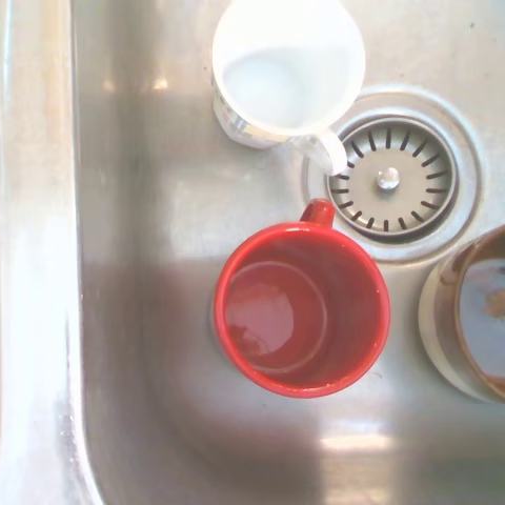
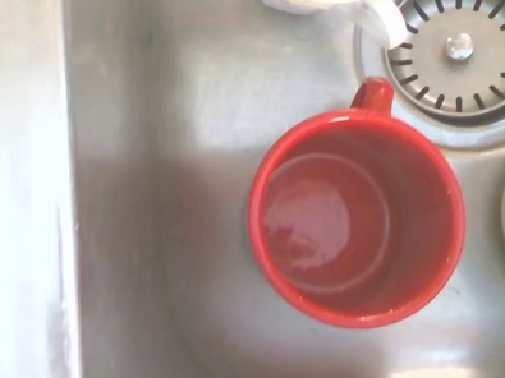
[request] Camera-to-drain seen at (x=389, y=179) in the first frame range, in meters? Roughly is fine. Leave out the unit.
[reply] 0.43
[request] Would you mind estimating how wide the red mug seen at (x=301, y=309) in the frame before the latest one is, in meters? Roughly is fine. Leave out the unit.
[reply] 0.09
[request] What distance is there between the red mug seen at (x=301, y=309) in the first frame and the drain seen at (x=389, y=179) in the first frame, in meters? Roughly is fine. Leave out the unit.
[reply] 0.11
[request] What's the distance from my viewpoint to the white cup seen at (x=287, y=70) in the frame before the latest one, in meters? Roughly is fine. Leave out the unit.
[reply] 0.42
